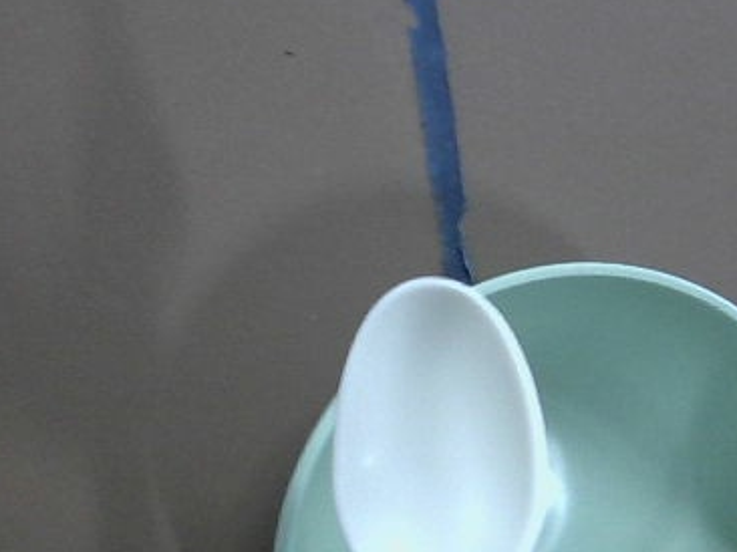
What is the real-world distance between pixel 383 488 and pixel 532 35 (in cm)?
15.1

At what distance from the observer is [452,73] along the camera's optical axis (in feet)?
0.847

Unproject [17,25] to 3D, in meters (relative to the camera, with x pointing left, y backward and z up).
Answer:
(0.090, -0.241, 0.065)

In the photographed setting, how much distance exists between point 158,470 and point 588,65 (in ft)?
0.535

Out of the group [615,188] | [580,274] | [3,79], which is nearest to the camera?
[580,274]

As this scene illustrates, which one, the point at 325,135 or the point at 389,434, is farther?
the point at 325,135

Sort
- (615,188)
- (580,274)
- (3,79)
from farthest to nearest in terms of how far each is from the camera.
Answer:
(615,188), (3,79), (580,274)

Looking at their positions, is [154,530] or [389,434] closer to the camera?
[389,434]

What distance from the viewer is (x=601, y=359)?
9.41 inches

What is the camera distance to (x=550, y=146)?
26.3cm

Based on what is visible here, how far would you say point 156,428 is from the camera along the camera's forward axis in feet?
0.821

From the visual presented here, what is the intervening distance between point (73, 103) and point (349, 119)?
72mm

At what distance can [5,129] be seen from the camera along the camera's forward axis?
0.793 ft

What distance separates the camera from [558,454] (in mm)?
254

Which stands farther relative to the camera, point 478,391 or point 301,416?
point 301,416

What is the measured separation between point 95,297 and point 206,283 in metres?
0.029

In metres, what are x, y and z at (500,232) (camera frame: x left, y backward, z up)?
(-0.037, -0.262, 0.012)

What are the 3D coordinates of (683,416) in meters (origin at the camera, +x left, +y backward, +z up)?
(-0.081, -0.242, -0.036)

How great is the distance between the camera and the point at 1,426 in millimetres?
245

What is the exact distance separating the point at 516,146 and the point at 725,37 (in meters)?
0.070

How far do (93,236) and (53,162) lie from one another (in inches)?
0.86

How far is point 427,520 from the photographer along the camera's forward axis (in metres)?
0.155

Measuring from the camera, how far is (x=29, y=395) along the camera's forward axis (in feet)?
0.805
